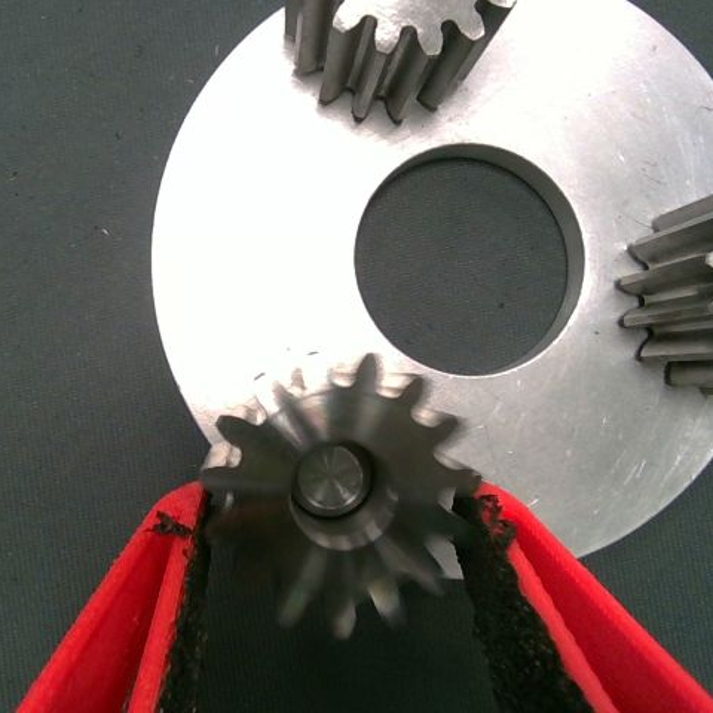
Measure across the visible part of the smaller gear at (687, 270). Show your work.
Physical size ≈ 3.8 cm
Edge pixels: (687, 207), (687, 385)
Apparent size = 385 - 207 = 178 px
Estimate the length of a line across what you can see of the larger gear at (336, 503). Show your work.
Physical size ≈ 3.4 cm
Edge pixels: (240, 559), (447, 439)
Apparent size = √((447 - 240)² + (559 - 439)²) = 239 px
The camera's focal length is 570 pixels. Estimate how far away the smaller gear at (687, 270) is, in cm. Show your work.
Distance = focal length · physical size / apparent size = 570 · 3.8 / 178 = 12.2 cm
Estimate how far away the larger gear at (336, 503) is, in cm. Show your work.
Distance = focal length · physical size / apparent size = 570 · 3.4 / 239 = 8.1 cm
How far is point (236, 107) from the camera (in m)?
0.127
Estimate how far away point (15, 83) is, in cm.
13.4
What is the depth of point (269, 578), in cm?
8.0
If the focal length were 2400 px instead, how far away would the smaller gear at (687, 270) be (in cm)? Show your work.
Distance = focal length · physical size / apparent size = 2400 · 3.8 / 178 = 51.2 cm
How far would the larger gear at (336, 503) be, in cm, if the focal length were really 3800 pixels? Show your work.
Distance = focal length · physical size / apparent size = 3800 · 3.4 / 239 = 54.1 cm
